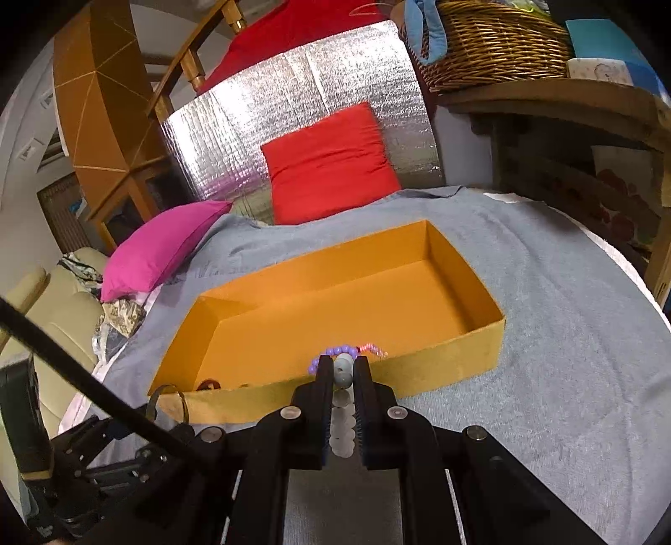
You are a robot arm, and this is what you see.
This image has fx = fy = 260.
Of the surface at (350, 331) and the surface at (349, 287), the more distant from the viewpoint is the surface at (349, 287).
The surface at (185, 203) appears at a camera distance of 949 millimetres.
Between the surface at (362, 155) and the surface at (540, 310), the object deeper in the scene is the surface at (362, 155).
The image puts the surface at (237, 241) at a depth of 612 millimetres.
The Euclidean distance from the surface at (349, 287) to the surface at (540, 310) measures 248 millimetres.
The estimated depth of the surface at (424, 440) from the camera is 64 millimetres.
